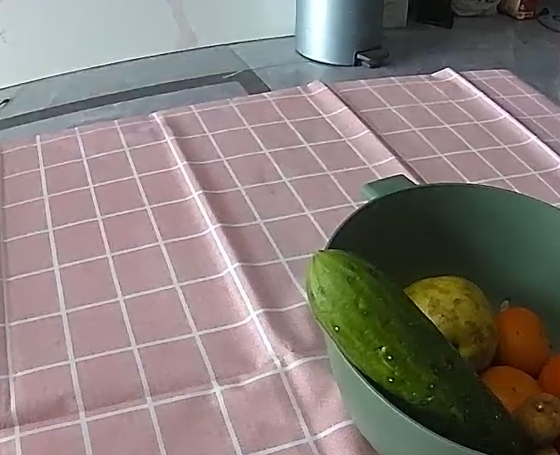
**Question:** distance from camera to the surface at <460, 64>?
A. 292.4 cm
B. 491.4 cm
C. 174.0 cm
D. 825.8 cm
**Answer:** C.

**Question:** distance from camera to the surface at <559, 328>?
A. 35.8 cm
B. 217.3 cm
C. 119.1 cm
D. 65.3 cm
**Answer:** A.

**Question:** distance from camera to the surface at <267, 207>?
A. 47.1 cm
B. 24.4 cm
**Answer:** A.

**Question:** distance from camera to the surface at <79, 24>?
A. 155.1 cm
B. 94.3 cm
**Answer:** A.

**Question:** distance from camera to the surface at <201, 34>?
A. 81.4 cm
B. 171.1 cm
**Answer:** B.

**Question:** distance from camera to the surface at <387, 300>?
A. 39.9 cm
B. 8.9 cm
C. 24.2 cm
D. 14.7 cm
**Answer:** C.

